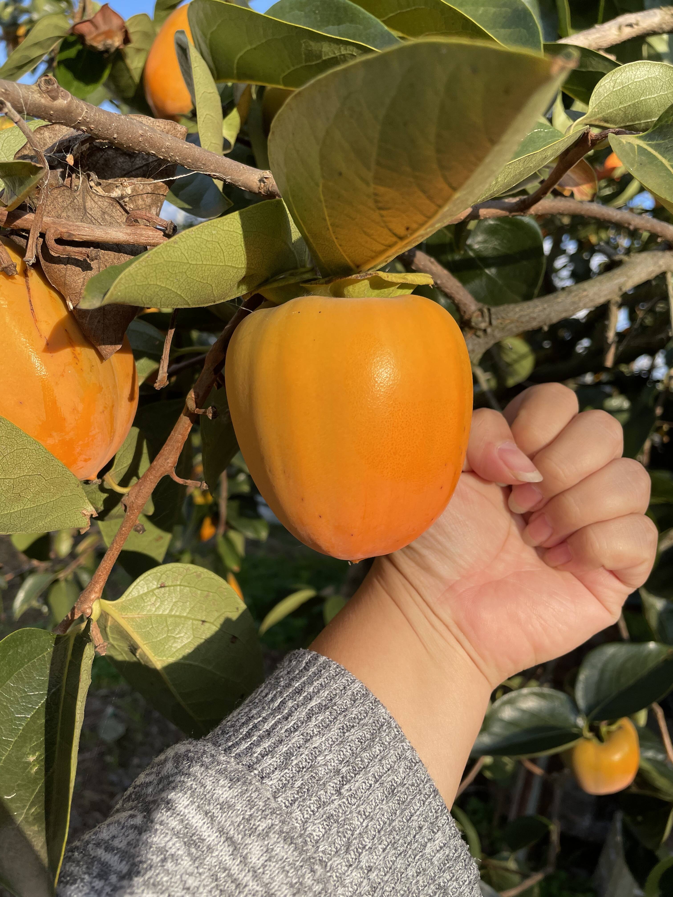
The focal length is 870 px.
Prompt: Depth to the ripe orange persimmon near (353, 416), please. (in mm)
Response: 243 mm

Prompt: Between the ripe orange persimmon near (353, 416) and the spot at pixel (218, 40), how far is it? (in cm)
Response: 14 cm

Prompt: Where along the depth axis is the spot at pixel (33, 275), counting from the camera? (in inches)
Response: 11 in

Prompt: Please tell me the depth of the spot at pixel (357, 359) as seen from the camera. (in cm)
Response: 24 cm

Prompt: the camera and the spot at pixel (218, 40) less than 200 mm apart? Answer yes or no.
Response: no

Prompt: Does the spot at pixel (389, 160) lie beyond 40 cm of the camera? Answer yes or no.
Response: no

